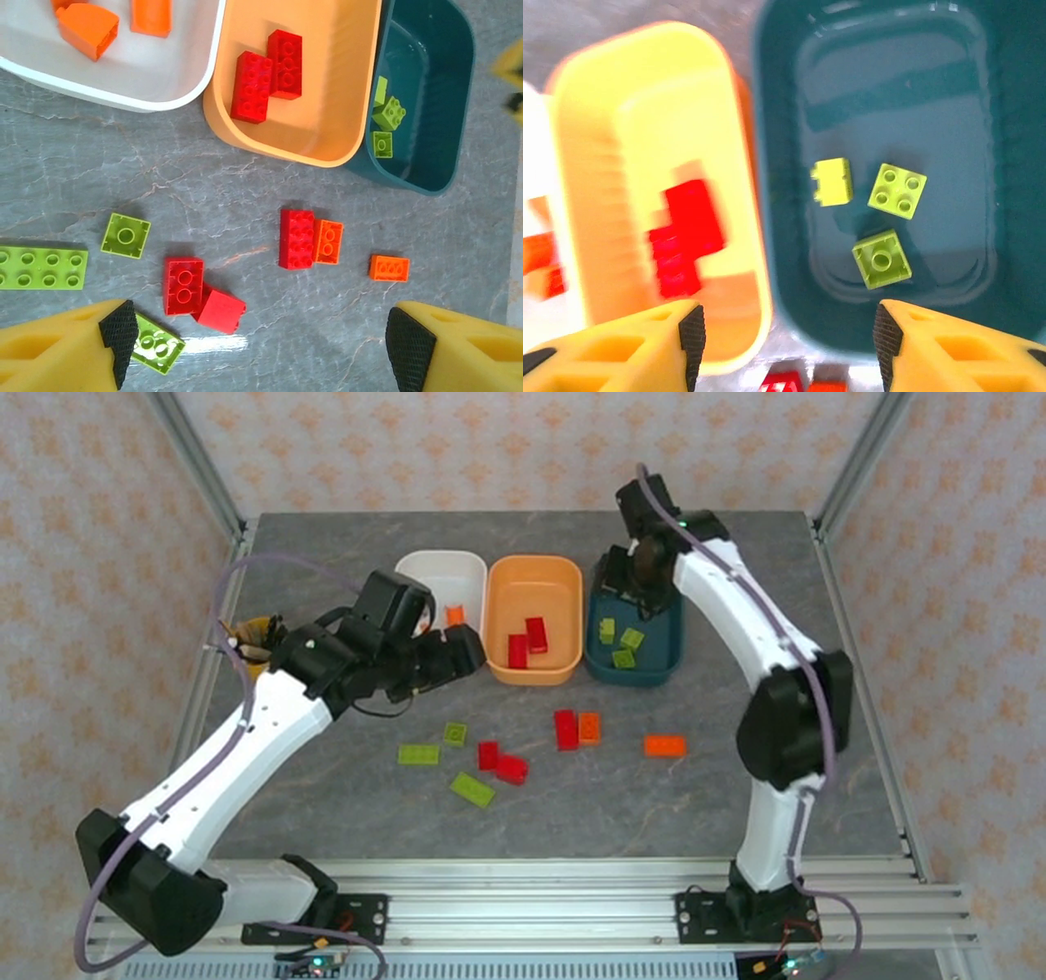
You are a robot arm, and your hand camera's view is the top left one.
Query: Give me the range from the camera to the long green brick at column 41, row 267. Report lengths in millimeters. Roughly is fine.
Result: I'd estimate 244 millimetres.
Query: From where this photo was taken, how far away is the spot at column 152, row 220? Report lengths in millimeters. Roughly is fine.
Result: About 292 millimetres from the camera.
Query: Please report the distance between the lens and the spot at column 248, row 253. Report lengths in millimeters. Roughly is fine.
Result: Estimated at 339 millimetres.
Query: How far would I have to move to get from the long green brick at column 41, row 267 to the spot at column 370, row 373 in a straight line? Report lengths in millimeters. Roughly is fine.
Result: I'd say 408 millimetres.
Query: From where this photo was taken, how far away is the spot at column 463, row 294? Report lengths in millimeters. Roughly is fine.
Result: 525 millimetres or so.
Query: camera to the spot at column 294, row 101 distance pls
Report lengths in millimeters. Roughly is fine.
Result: 360 millimetres, roughly.
